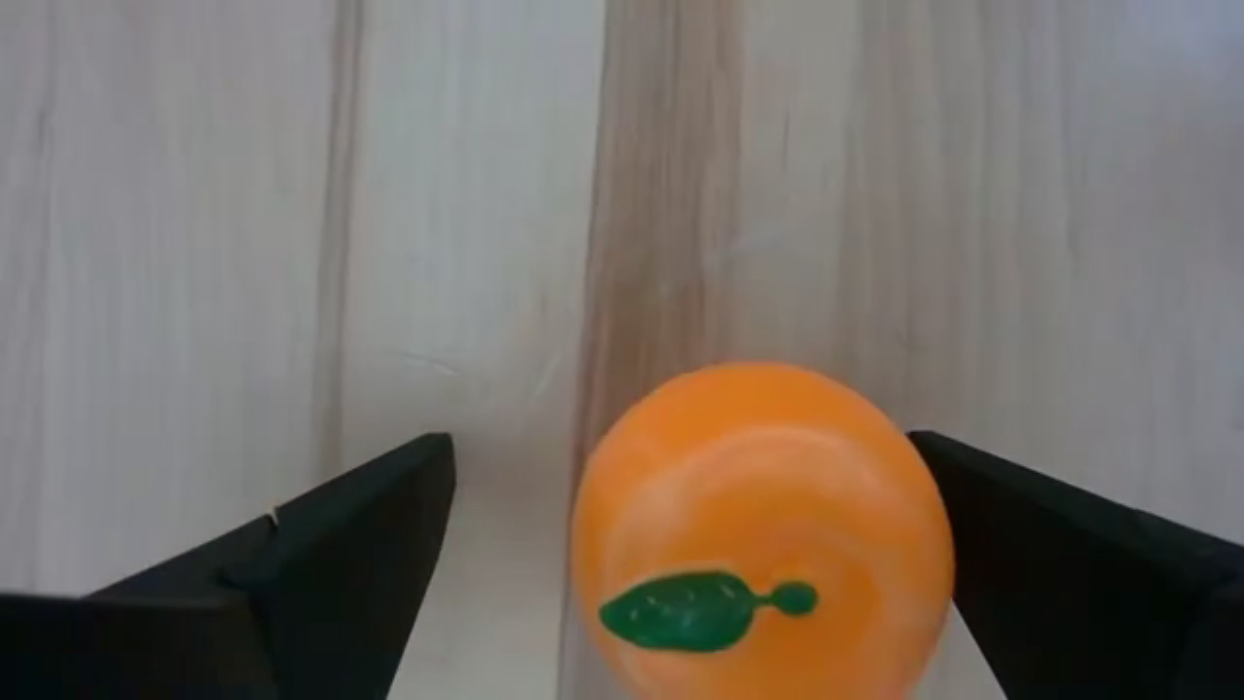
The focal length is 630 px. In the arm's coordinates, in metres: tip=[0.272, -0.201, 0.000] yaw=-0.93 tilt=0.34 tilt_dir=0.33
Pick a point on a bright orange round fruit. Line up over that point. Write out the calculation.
Bright orange round fruit: pixel (757, 525)
Where the gripper would land: (685, 466)
Error right in the image ≈ 0.003 m
Error up in the image ≈ -0.001 m
Image right, in the arm's axes = (cos(yaw), sin(yaw)) = (cos(-0.93), sin(-0.93)) = (0.598, -0.802)
Image up, in the arm's axes = (-sin(yaw), cos(yaw)) = (0.802, 0.598)
Move = error right × image right + error up × image up = 0.003 × (0.598, -0.802) + (-0.001) × (0.802, 0.598) = (0.001, -0.003) m
Target = tip + move = (0.272, -0.201) + (0.001, -0.003) = (0.273, -0.204) m
Length of the move = √(0.001² + (-0.003)²) = 0.003 m
Lined up to begin with (within 0.02 m)? 0.003 < 0.02, so yes
